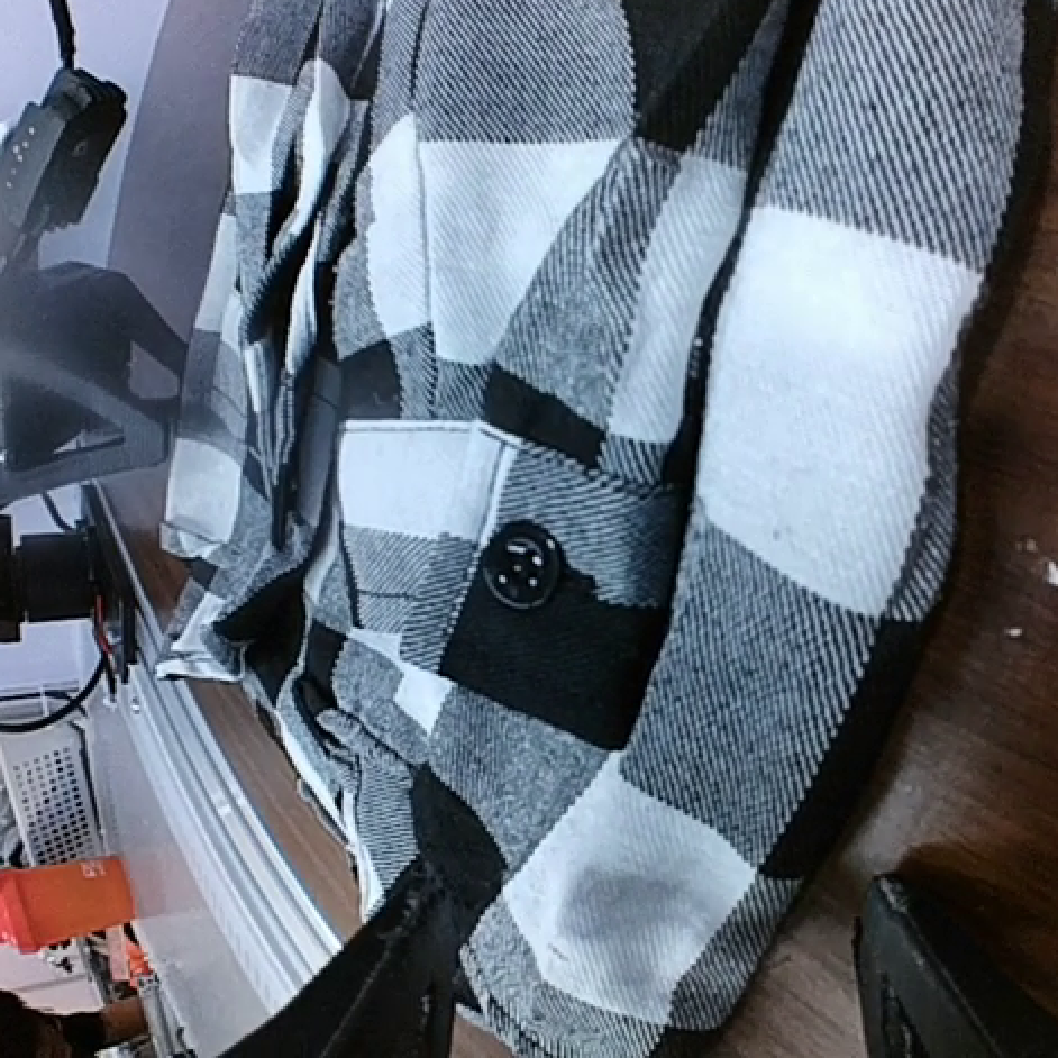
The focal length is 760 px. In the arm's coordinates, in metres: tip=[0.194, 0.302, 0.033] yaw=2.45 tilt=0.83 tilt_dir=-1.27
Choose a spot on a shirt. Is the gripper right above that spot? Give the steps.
Shirt: at (567, 472)
Going straight down, the gripper lands at: (694, 901)
Error right in the image ~ -0.016 m
Error up in the image ~ 0.061 m
Image right, in the arm's axes = (cos(yaw), sin(yaw)) = (cos(2.45), sin(2.45)) = (-0.770, 0.638)
Image up, in the arm's axes = (-sin(yaw), cos(yaw)) = (-0.638, -0.770)
Move = error right * image right + error up * image up = -0.016 * (-0.770, 0.638) + 0.061 * (-0.638, -0.770) = (-0.027, -0.057) m
Goal = tip + move = (0.194, 0.302) + (-0.027, -0.057) = (0.167, 0.245) m
Distance to move = sqrt((-0.027)**2 + (-0.057)**2) = 0.063 m
Lined up (within 0.02 m)? 0.063 >= 0.02, so no
